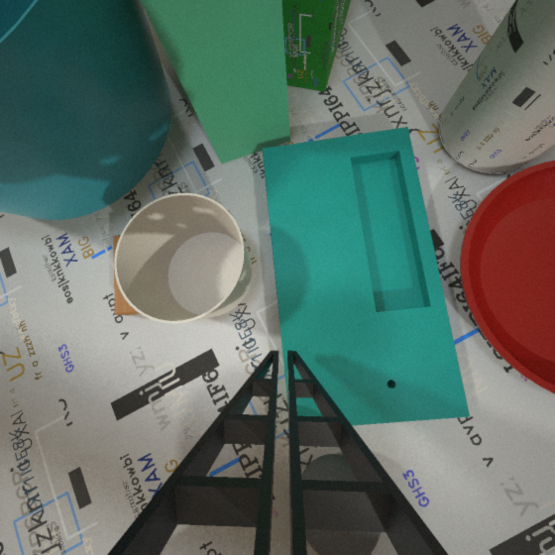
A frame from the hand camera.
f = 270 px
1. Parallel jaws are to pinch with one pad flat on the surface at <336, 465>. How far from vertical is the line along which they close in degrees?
~76°
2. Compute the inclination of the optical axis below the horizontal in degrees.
~79°
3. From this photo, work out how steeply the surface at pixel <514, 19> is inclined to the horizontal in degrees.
~90°
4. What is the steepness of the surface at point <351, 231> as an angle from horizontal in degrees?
~0°
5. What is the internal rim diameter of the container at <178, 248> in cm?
~6.6cm
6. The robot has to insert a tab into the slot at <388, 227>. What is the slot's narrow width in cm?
~3.1cm
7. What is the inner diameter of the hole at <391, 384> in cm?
~0.5cm
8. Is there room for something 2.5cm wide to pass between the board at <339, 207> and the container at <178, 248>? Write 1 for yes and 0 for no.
0
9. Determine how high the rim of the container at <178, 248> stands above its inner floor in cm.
~4.7cm
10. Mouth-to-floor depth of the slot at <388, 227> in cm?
~0.9cm
